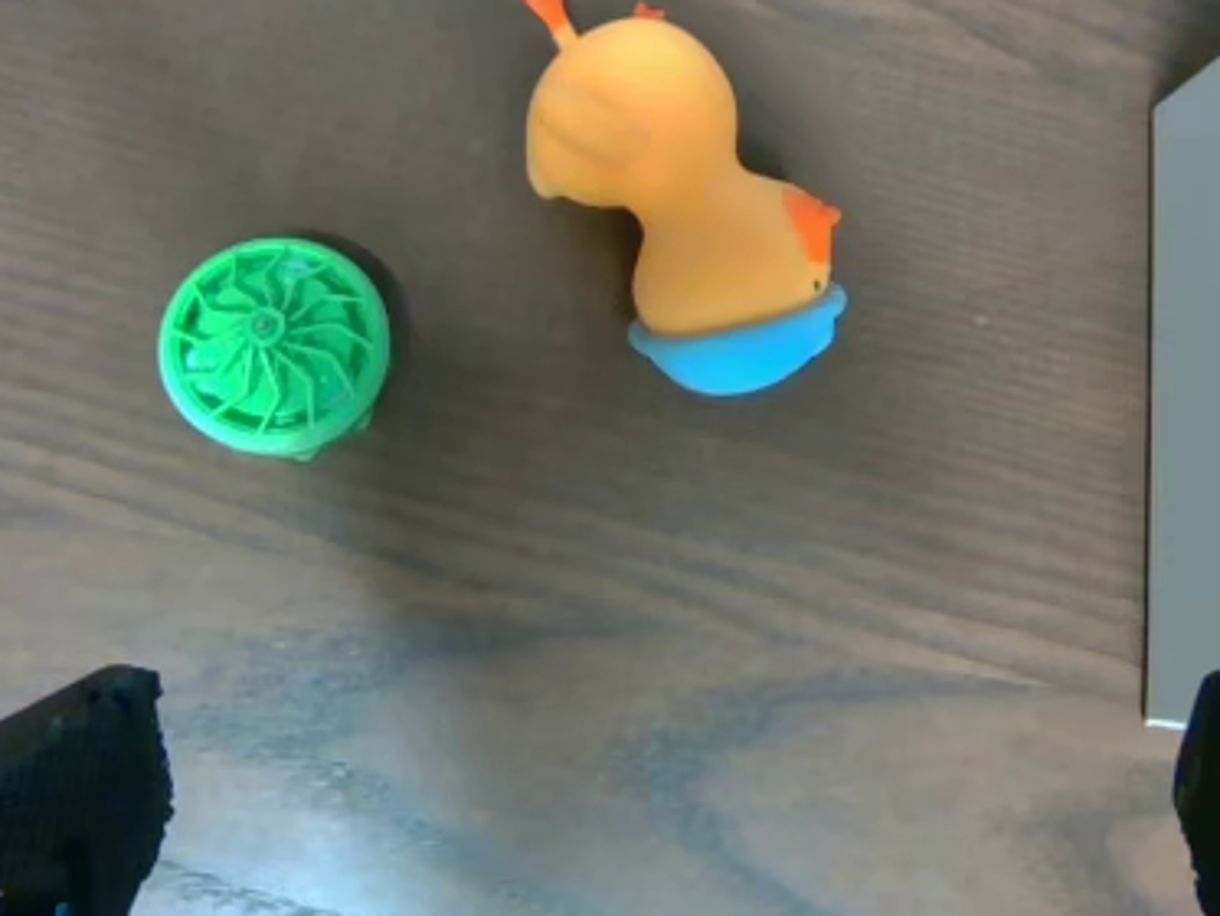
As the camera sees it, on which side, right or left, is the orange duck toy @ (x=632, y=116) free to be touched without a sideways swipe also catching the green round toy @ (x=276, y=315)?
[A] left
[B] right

B

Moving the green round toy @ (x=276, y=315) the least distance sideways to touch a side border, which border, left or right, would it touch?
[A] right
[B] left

B

